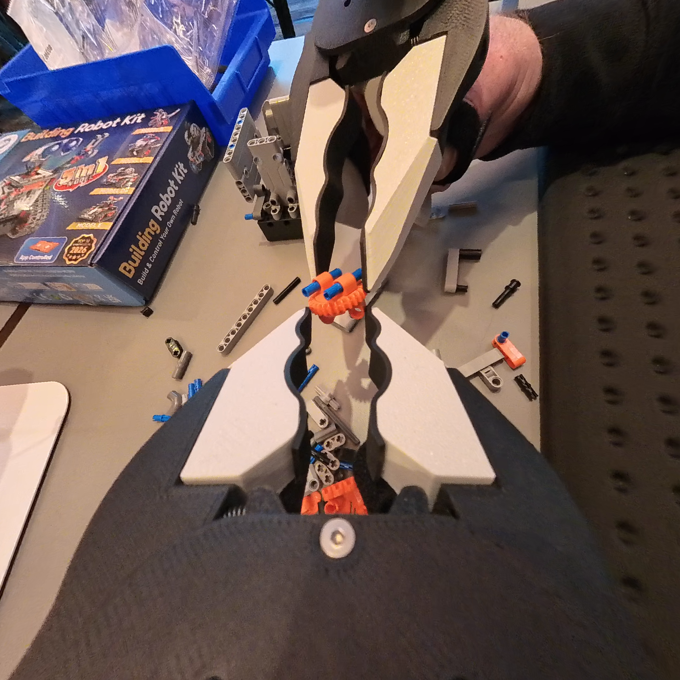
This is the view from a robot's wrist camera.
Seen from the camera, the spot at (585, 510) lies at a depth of 13.9 cm.
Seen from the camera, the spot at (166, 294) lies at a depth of 28.3 cm.
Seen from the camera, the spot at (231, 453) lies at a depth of 6.7 cm.
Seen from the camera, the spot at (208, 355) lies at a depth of 24.4 cm.
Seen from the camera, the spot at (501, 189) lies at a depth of 24.9 cm.
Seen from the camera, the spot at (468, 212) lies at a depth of 24.7 cm.
